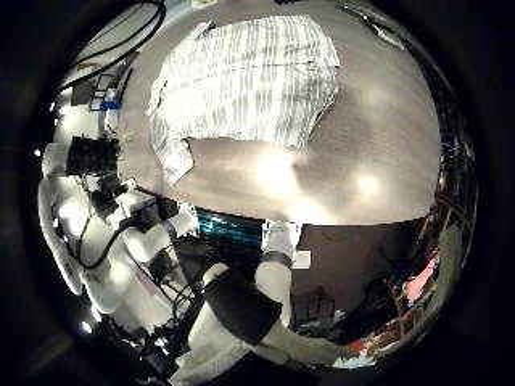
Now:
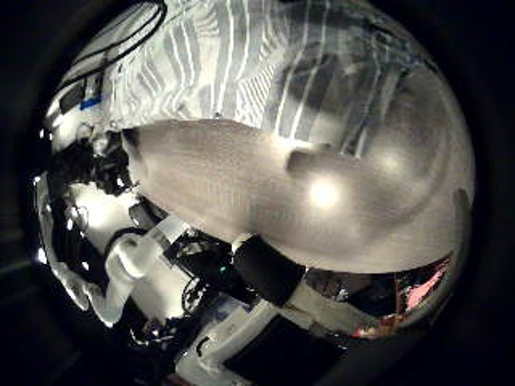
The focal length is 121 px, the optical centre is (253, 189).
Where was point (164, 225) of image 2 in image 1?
[175, 220]
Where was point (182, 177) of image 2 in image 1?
[218, 169]
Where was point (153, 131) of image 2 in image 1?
[202, 140]
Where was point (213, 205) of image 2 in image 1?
[236, 184]
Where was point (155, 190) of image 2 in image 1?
[182, 184]
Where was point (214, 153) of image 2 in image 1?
[244, 154]
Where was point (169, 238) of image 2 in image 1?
[178, 232]
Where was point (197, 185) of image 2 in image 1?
[228, 173]
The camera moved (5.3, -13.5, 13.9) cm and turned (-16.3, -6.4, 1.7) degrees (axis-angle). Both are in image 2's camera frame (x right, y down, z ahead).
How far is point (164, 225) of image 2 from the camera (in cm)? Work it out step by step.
Match in image 1: (175, 220)
Lens distortion: too large to triangulate
Depth ≈ 39.2 cm
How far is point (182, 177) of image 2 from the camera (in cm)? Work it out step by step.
Match in image 1: (218, 169)
Lens distortion: too large to triangulate
Depth ≈ 19.0 cm
